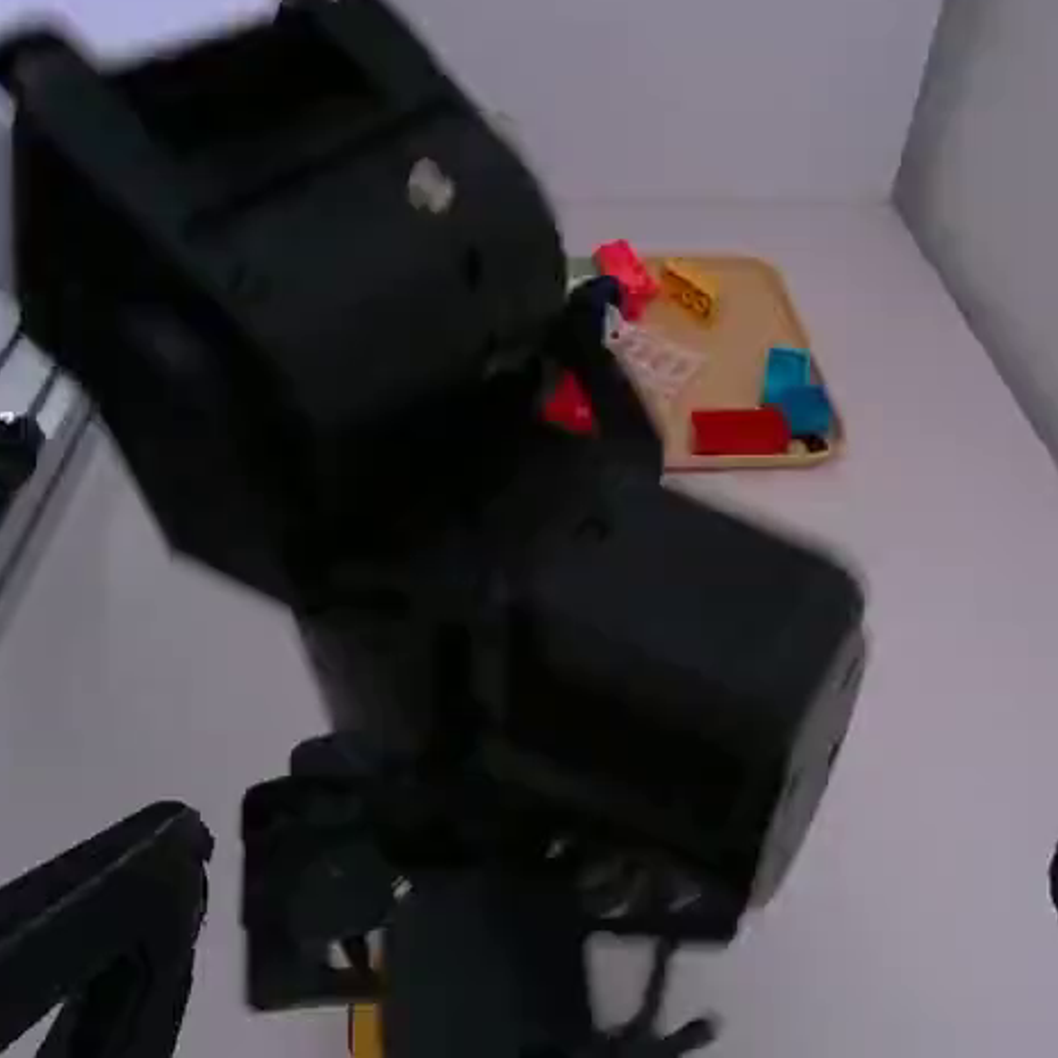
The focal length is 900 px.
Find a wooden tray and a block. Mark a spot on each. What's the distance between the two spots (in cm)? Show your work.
Wooden tray: at (756, 317), depth ≈ 73.7 cm
Block: at (715, 431), depth ≈ 60.8 cm
Offset in the image plane ≈ 11.7 cm
Depth offset = 73.7 - 60.8 = 12.9 cm
Straight-line distance = sqrt(offset in the image plane^2 + depth offset^2) = sqrt(11.7^2 + 12.9^2) = 17.4 cm
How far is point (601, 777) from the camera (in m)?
0.147
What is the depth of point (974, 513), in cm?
59.8
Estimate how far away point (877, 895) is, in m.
0.413
